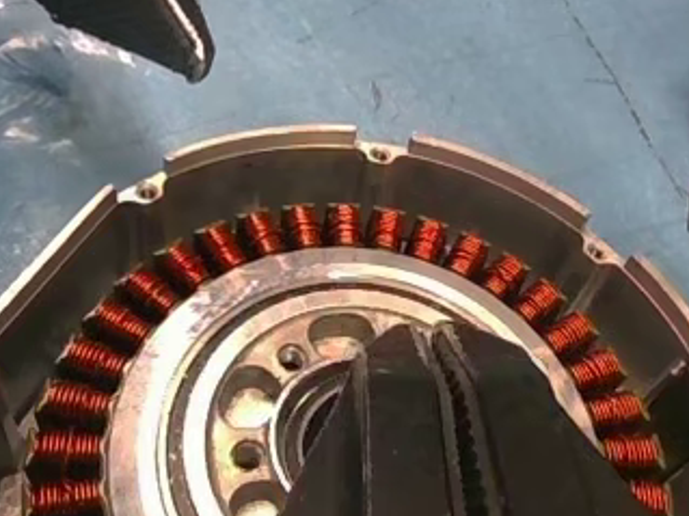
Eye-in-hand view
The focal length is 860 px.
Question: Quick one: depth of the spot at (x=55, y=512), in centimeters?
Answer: Roughly 9.9cm.

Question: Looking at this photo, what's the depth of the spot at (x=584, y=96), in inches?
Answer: Roughly 8.3in.

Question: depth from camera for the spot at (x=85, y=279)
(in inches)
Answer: Roughly 4.6in.

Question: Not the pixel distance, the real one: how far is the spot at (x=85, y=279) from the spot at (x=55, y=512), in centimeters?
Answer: Roughly 3.2cm.

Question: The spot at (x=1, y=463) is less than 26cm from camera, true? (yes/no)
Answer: Yes.

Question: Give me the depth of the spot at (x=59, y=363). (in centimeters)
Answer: Roughly 11.1cm.

